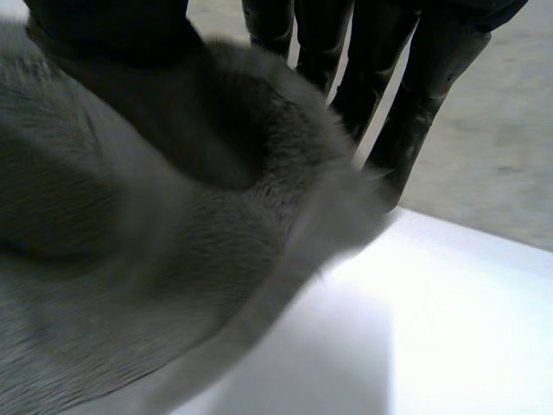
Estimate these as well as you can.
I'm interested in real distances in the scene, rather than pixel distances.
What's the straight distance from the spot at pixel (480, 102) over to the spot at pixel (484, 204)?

6.5 inches.

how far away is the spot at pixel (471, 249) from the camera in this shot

18.6 inches.

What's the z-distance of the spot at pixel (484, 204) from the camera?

22.1 inches.

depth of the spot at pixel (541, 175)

20.7 inches.

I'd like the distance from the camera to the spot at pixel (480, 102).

20.9 inches.

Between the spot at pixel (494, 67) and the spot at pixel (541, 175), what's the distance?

7.2 inches.

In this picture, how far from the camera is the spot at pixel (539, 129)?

20.2 inches.

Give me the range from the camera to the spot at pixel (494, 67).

20.3 inches.

